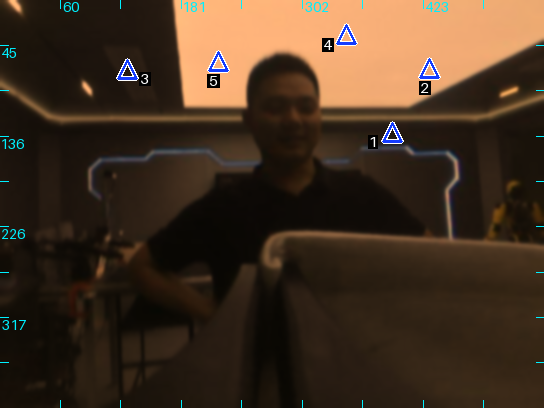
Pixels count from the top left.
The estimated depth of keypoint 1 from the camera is 4.35 meters.
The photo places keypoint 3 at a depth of 3.34 meters.
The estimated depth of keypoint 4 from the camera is 2.64 meters.
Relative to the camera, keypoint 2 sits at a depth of 3.14 meters.
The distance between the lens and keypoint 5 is 3.00 meters.
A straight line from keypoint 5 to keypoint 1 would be 2.14 meters long.
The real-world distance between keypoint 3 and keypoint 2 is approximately 2.32 meters.
